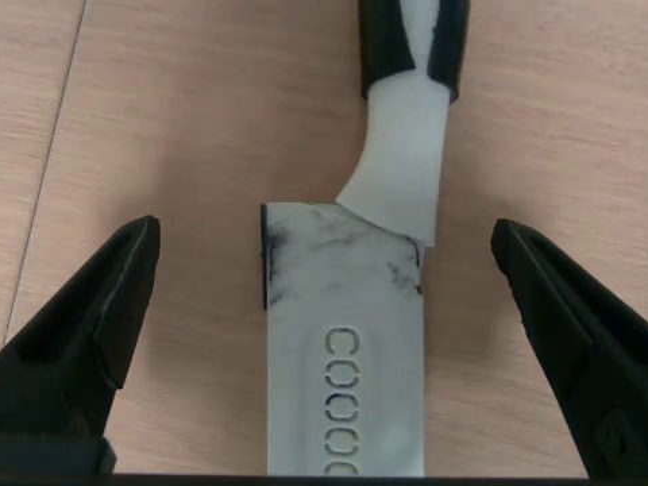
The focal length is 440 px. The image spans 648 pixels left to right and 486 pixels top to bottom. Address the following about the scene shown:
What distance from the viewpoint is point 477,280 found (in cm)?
16.6

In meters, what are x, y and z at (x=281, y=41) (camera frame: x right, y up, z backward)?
(-0.017, 0.080, -0.172)

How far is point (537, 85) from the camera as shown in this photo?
6.92 inches

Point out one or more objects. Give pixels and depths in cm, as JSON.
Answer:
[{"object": "knife", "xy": [347, 365], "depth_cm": 13.7}]

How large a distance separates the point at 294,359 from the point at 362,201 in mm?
54

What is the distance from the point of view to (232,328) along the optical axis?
15.7cm

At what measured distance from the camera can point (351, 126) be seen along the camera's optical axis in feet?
0.557

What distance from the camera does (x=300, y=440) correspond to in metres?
0.134

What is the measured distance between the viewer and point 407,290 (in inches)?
5.54

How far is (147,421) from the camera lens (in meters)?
0.150

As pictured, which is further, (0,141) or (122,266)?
(0,141)

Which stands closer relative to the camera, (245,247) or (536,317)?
(536,317)

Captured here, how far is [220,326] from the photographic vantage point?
0.156 meters

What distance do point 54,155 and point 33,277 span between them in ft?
0.150

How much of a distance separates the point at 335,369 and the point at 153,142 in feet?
0.348

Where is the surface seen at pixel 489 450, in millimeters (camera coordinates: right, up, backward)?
(59, -75, -162)

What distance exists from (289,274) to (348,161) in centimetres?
5.5

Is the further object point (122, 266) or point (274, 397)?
point (274, 397)
